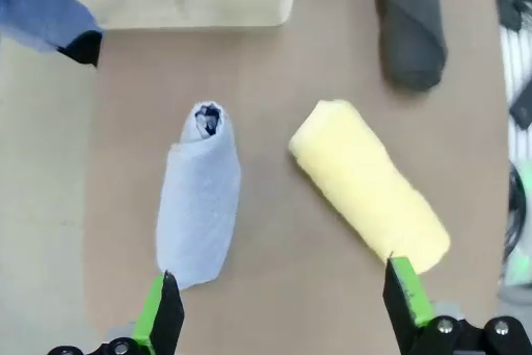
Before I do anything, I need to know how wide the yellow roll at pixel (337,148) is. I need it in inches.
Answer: A gripper closing on the yellow roll at pixel (337,148) needs an opening of about 3 in.
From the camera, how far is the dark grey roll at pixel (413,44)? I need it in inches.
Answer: The dark grey roll at pixel (413,44) has a depth from the camera of 16 in.
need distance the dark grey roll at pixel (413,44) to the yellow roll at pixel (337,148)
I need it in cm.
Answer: The dark grey roll at pixel (413,44) and the yellow roll at pixel (337,148) are 16 cm apart.
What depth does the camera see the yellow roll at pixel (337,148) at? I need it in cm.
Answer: The camera is separated from the yellow roll at pixel (337,148) by 39 cm.
